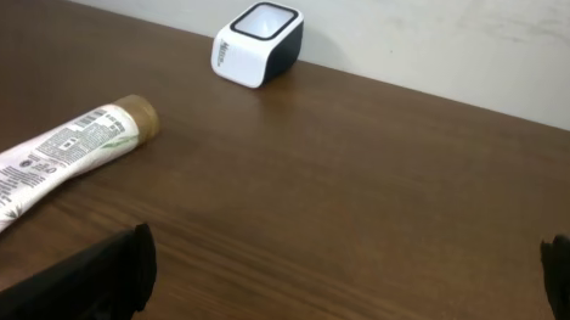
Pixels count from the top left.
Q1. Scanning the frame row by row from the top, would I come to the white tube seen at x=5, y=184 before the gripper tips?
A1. yes

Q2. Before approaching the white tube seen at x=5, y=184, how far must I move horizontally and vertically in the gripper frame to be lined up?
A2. left 23.6 cm; down 9.0 cm

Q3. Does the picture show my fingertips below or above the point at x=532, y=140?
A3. below

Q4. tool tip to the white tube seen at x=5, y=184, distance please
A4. 29.6 cm

